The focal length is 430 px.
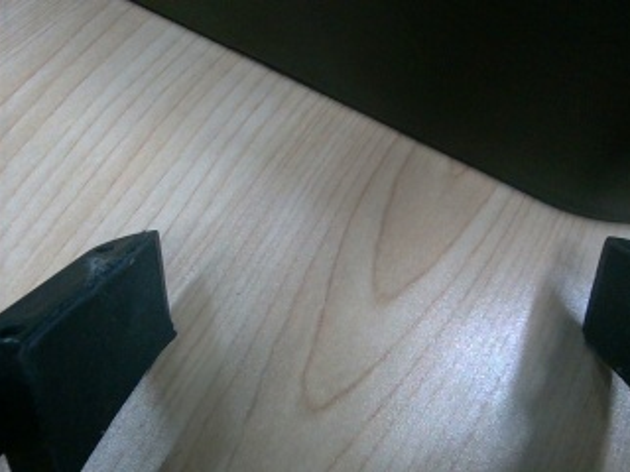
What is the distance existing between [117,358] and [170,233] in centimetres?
4.2

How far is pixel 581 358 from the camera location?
0.090 m

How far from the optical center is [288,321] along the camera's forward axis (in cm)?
9.6

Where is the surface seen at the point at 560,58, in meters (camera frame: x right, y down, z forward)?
(0.043, -0.032, 0.073)

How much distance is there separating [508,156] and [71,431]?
9.9 centimetres

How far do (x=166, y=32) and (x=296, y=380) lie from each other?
114 millimetres

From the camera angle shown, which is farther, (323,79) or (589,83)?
(323,79)

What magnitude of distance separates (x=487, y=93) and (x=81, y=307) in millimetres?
85

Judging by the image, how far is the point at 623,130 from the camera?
76mm

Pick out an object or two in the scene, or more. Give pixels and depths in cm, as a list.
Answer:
- table (314, 244): 10.3 cm

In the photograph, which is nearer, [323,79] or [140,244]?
[140,244]

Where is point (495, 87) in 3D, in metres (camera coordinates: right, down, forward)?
(0.037, -0.031, 0.086)

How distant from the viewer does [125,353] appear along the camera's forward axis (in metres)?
0.072

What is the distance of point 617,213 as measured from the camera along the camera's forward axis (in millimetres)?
97

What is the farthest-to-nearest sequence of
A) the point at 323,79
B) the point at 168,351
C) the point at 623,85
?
the point at 323,79 > the point at 168,351 > the point at 623,85

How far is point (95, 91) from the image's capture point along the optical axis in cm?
12.6

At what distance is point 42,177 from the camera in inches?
4.50

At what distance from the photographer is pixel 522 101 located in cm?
8.4
